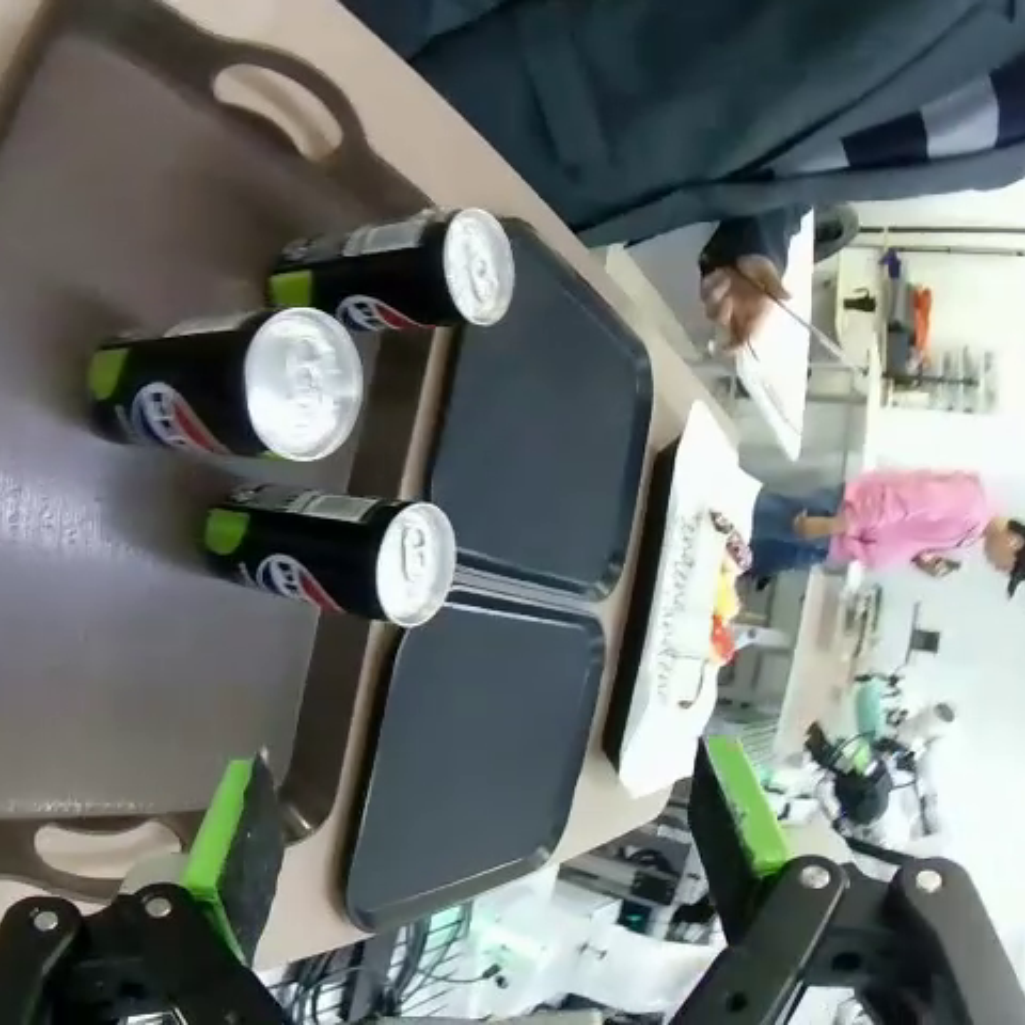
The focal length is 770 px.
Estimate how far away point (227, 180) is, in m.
0.352
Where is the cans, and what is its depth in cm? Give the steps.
Location: (329, 552)
Endpoints: (324, 608), (334, 496)
Size in pixels = √((334 − 324)² + (608 − 496)²) = 112 px
True size ≈ 4.8 cm
Distance = focal length × true size / size in pixels = 770 × 4.8 / 112 = 33.0 cm
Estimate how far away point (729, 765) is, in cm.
10.8
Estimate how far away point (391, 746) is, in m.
0.525
